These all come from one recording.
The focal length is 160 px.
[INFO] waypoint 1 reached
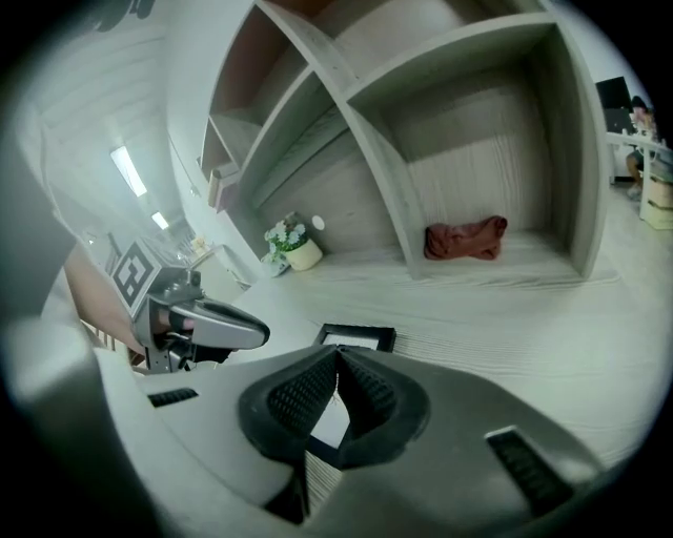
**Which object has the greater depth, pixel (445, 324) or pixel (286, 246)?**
pixel (286, 246)

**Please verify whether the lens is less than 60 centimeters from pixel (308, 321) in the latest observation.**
Yes

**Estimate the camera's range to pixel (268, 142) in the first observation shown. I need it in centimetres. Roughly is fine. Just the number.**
26

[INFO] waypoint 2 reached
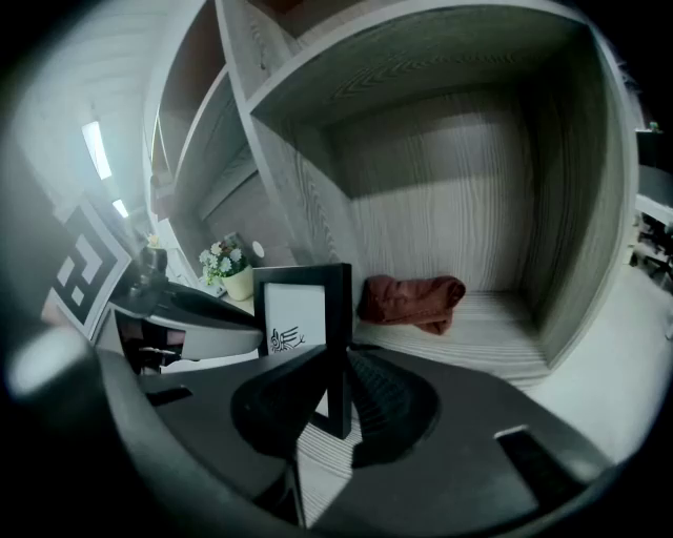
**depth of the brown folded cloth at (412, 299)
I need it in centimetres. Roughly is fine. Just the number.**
20

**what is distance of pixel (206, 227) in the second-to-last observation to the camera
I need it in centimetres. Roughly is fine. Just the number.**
181

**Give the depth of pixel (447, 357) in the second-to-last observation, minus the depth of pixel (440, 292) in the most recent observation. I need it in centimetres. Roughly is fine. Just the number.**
-6

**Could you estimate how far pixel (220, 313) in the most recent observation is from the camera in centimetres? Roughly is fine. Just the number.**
15

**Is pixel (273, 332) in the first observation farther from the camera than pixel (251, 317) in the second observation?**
Yes

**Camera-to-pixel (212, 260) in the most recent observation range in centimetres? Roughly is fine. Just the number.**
35

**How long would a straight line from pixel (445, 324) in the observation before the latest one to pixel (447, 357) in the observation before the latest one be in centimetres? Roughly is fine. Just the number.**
4

